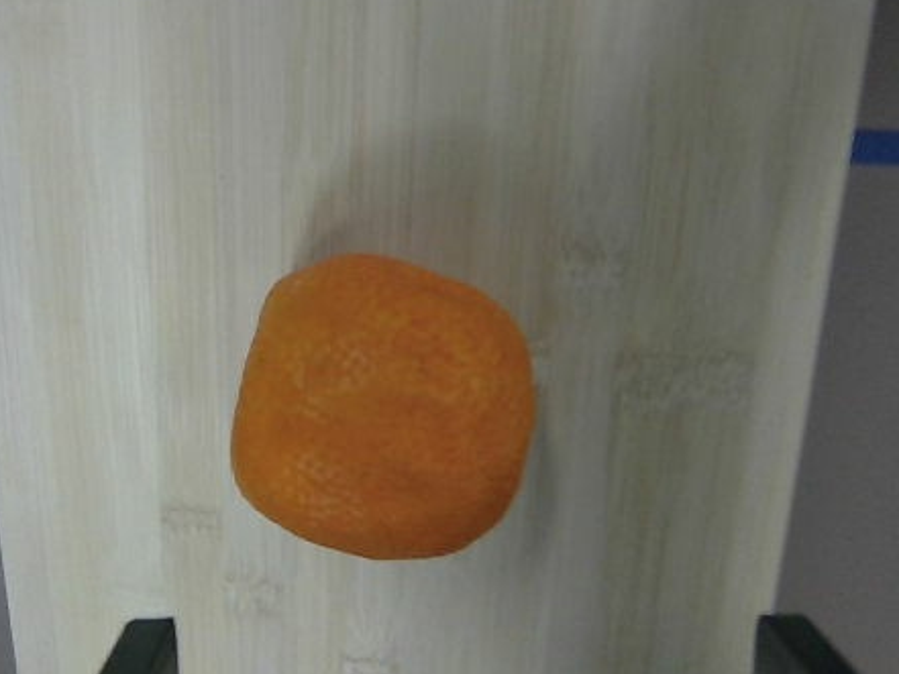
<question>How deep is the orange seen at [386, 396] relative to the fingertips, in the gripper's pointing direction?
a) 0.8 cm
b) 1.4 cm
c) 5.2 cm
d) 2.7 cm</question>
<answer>c</answer>
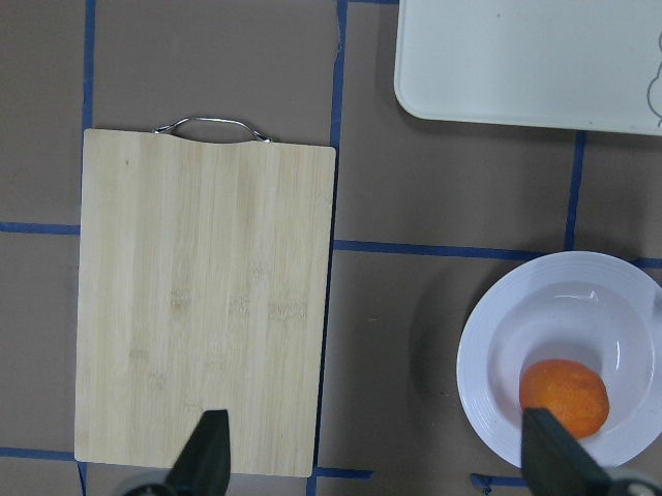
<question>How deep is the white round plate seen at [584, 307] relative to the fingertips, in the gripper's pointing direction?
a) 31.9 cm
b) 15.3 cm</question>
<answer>a</answer>
